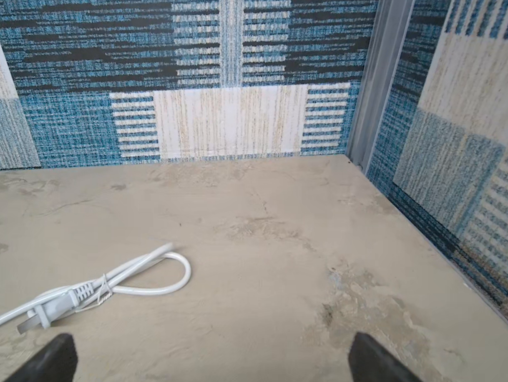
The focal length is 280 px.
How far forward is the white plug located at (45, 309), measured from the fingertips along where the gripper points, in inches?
4 inches from the fingertips.

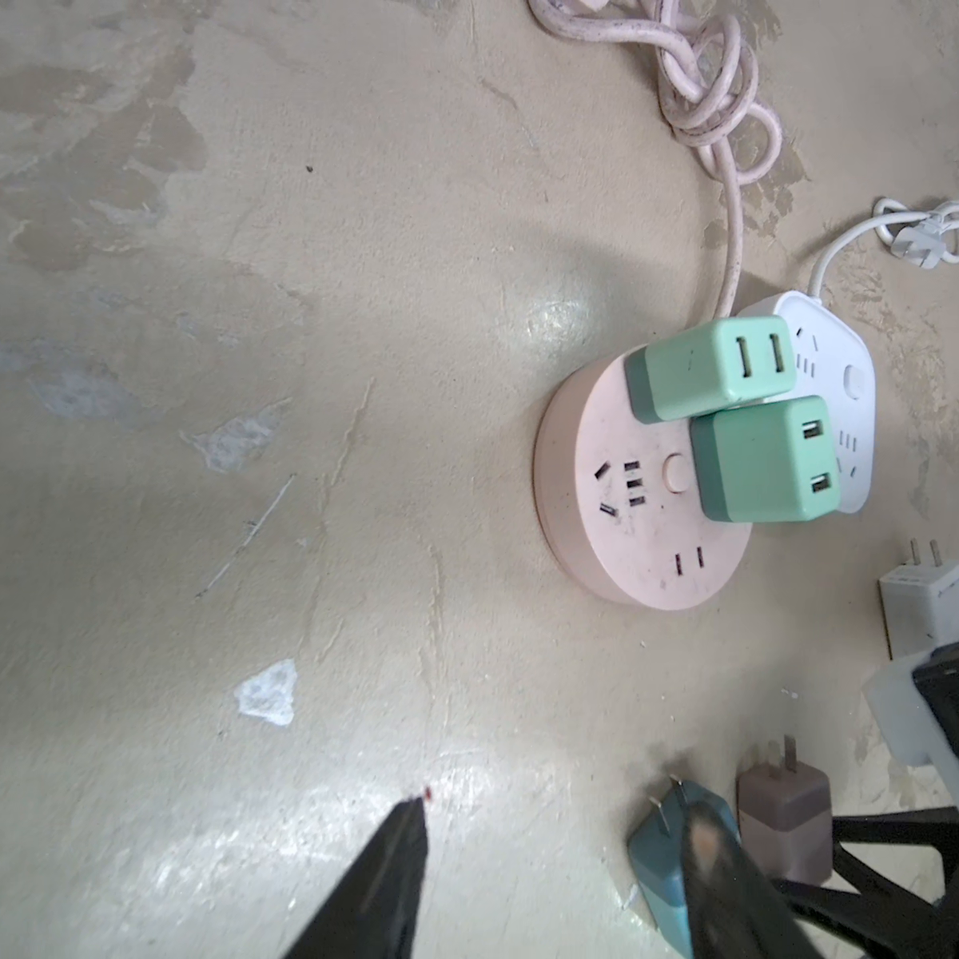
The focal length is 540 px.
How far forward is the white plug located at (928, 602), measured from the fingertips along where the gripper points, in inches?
7 inches from the fingertips.

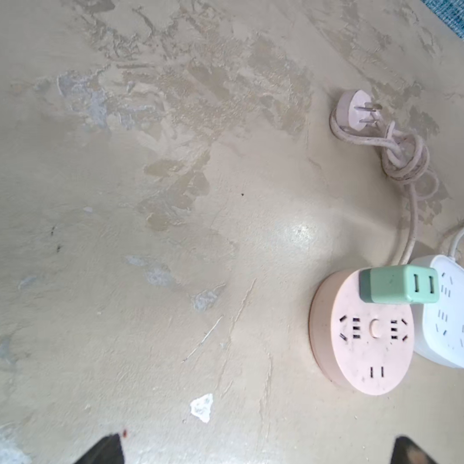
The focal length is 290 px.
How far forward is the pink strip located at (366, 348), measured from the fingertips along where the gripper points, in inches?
5 inches from the fingertips.

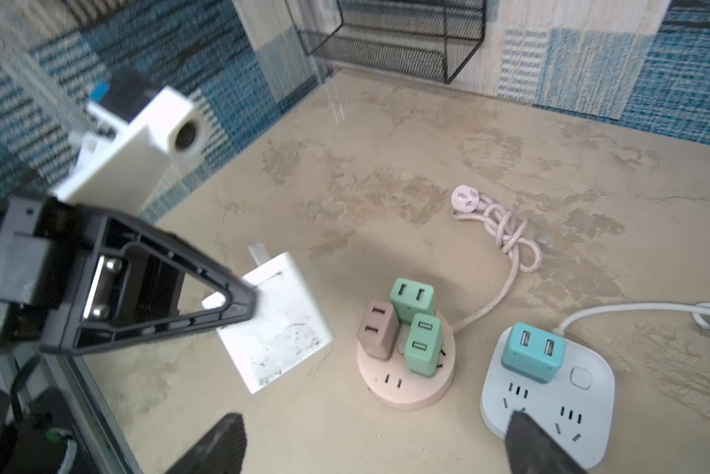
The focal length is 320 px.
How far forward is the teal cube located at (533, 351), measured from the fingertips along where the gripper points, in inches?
5 inches from the fingertips.

